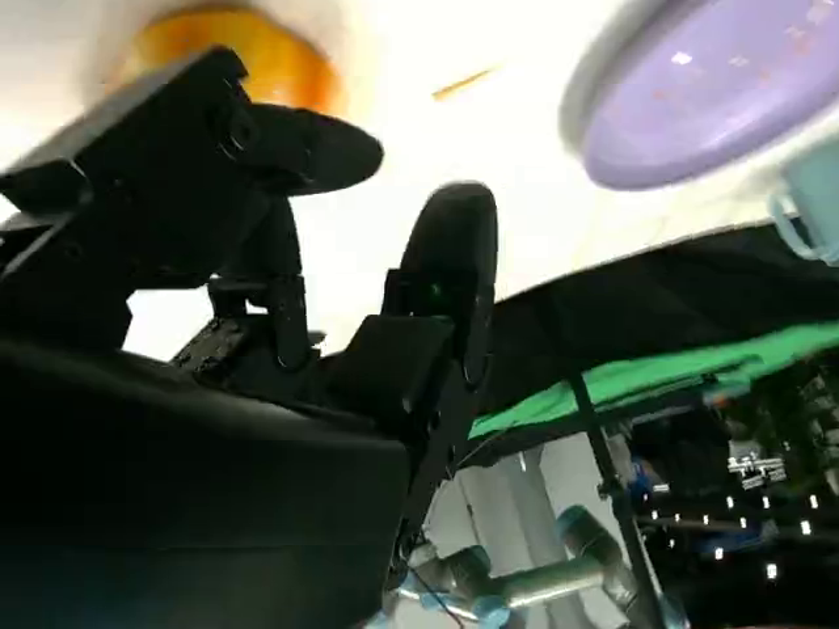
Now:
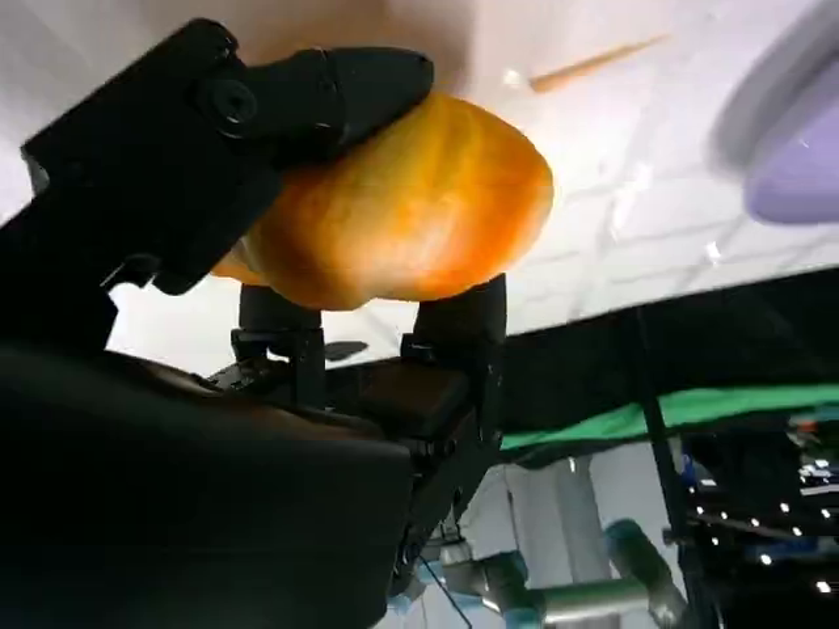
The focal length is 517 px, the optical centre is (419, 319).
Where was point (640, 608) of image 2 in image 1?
[596, 585]
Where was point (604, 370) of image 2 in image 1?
[534, 353]
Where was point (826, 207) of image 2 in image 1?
[650, 179]
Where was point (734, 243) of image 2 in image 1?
[606, 214]
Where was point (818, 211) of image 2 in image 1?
[645, 181]
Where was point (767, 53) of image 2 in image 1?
[576, 72]
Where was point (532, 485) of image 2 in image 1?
[489, 486]
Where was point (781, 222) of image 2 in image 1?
[620, 189]
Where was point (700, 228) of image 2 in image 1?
[576, 206]
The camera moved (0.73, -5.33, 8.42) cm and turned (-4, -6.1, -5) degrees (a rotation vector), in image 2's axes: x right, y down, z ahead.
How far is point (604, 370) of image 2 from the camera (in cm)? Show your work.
Match in image 1: (534, 353)
Lens distortion: small
Corrected for the turn = (534, 353) rotated by (4, 6.1, 5) degrees = (591, 330)
Parallax in y = 330 - 370 = -40 px
Pixels from centre = 330 - 319 = 11 px
Depth = (focal length × move down - pixels from centre × move ahead) / parallax = (517 × (-5.33) - 11 × 8.42) / (-40) = (-2755.61 - 92.62) / (-40) = -2848.23 / (-40) = 71.2 cm
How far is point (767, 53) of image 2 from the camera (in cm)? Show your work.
Match in image 1: (576, 72)
Lens distortion: small
Corrected for the turn = (576, 72) rotated by (4, 6.1, 5) degrees = (670, 33)
Parallax in x = 670 - 767 = -97 px
Pixels from centre = 670 - 419 = 251 px
Depth = (focal length × move right - pixels from centre × move ahead) / parallax = (517 × 0.73 - 251 × 8.42) / (-97) = (377.41 - 2113.42) / (-97) = -1736.01 / (-97) = 17.9 cm
